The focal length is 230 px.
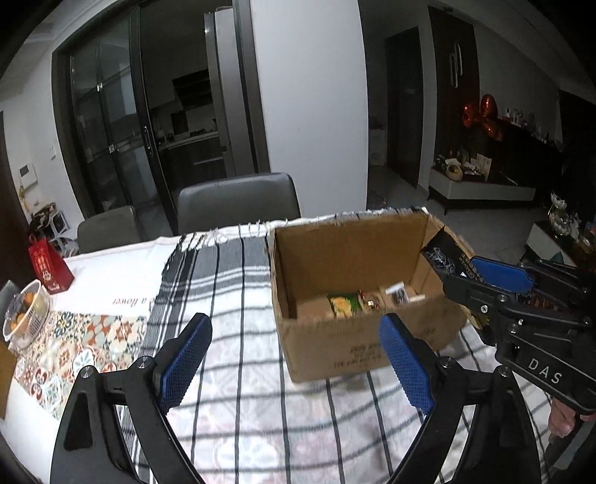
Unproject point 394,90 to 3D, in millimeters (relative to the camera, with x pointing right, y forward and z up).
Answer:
(1359, 2340, 2239)

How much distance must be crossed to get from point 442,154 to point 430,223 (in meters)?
2.393

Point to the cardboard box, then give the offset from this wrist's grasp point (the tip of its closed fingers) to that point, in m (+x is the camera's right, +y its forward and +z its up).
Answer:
(357, 346), offset (0.063, 0.080, -0.059)

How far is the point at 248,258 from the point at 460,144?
2610 millimetres

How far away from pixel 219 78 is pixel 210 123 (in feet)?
7.124

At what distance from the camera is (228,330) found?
0.349 m

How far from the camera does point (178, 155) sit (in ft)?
9.351

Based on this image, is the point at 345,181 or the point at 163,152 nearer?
the point at 345,181

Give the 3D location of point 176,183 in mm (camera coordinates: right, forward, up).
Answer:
(-1831, 3073, 1076)

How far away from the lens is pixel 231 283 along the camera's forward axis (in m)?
0.441

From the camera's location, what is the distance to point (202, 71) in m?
2.289

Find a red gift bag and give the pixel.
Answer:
[50, 267]

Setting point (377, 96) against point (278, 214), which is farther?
point (377, 96)

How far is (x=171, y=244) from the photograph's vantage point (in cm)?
58.5

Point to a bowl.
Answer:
(25,315)

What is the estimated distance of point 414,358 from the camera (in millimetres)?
74

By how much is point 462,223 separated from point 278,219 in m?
2.097

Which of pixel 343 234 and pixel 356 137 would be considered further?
pixel 356 137

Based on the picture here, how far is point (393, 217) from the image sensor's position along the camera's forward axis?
0.966 feet

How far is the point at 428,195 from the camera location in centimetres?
225.5
